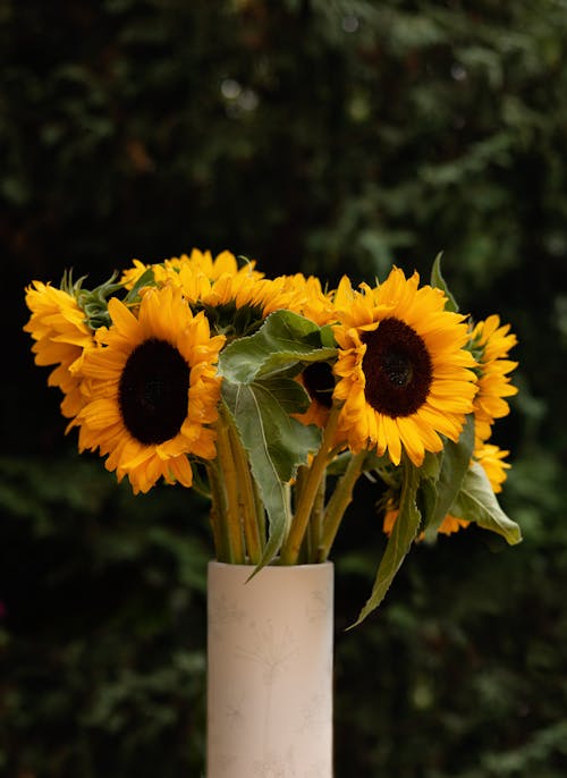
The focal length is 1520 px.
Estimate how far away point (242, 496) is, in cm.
119.2
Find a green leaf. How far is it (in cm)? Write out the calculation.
Location: (272, 445)
Edges: (265, 379), (272, 558)
Size in the image = √((272 - 265)² + (558 - 379)²) = 179 px
True size ≈ 13.1 cm
Distance from the camera = focal length · true size / size in the image = 1520 · 13.1 / 179 = 111.2 cm
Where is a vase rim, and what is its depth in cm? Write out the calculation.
Location: (271, 565)
Edges: (209, 565), (333, 565)
Size in the image = 333 - 209 = 124 px
True size ≈ 9.8 cm
Distance from the camera = focal length · true size / size in the image = 1520 · 9.8 / 124 = 120.1 cm
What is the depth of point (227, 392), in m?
1.104
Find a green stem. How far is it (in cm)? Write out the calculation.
Location: (310, 492)
Edges: (286, 564), (337, 405)
Size in the image = √((337 - 286)² + (564 - 405)²) = 167 px
True size ≈ 13.0 cm
Distance from the camera = focal length · true size / size in the image = 1520 · 13.0 / 167 = 118.3 cm
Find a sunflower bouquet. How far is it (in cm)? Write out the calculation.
Location: (286, 399)
Edges: (24, 328), (507, 454)
Size in the image = √((507 - 24)² + (454 - 328)²) = 499 px
True size ≈ 37.4 cm
Distance from the camera = focal length · true size / size in the image = 1520 · 37.4 / 499 = 113.9 cm
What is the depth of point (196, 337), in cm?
110.1
